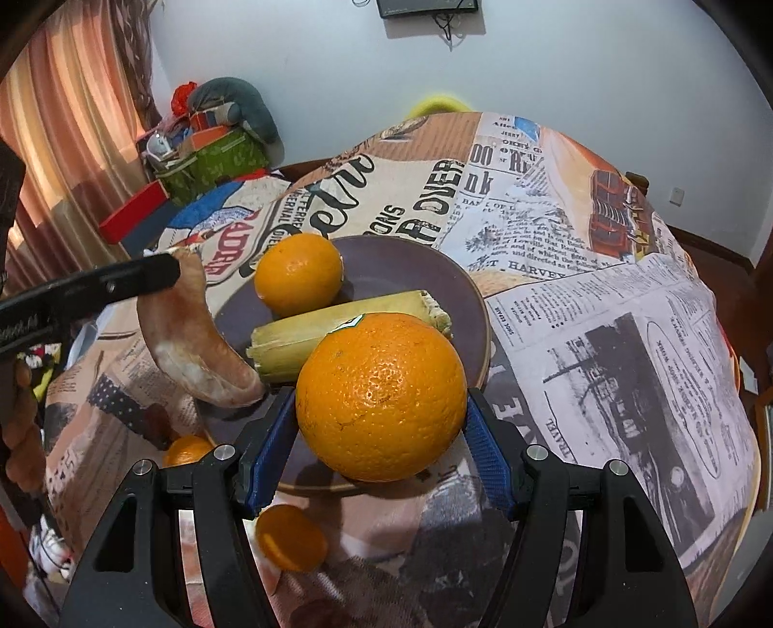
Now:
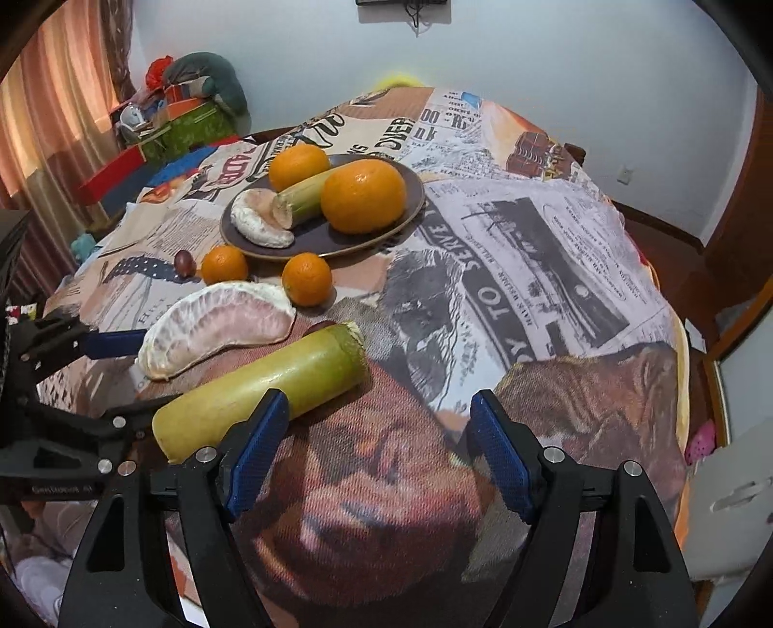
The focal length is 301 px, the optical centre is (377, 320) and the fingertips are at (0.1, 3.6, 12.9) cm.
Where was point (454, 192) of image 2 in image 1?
[534, 319]
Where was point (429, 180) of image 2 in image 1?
[495, 290]
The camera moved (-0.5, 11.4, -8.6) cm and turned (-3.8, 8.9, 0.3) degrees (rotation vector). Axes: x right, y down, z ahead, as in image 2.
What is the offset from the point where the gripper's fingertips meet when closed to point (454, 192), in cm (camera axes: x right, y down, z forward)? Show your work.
Same point in image 1: (534, 319)
Lens distortion: too large to triangulate
Depth ≈ 27.0 cm
Right of the camera ≈ 7.6 cm
Down from the camera ≈ -12.7 cm
Offset = (right, down, depth) − fingertips = (7.6, -12.7, 27.0) − (0.1, 3.6, 12.9) = (7.5, -16.3, 14.1) cm
Between the fingers? no
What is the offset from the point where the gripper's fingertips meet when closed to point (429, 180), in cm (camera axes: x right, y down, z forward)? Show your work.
Same point in image 1: (495, 290)
Lens distortion: too large to triangulate
Depth ≈ 29.0 cm
Right of the camera ≈ 5.5 cm
Down from the camera ≈ -14.8 cm
Offset = (right, down, depth) − fingertips = (5.5, -14.8, 29.0) − (0.1, 3.6, 12.9) = (5.4, -18.4, 16.1) cm
Between the fingers? no
